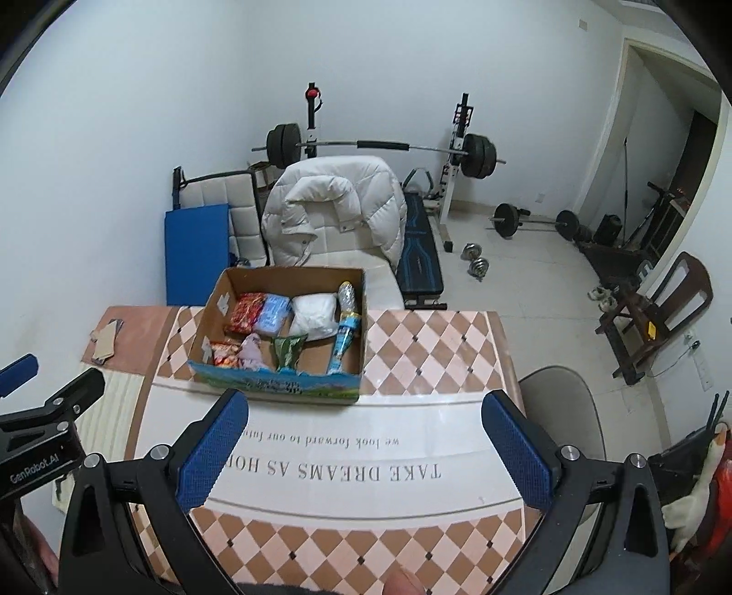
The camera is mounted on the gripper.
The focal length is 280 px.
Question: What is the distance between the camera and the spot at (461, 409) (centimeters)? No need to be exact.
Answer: 51 centimeters.

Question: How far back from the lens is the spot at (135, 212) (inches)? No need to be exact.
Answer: 29 inches.

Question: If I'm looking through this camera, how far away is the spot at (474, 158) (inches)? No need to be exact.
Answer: 61 inches.

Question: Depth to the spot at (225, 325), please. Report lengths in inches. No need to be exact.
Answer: 23 inches.

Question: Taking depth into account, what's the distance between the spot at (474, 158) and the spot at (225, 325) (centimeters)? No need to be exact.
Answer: 168 centimeters.

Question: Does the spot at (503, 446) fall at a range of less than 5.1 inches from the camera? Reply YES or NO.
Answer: YES.

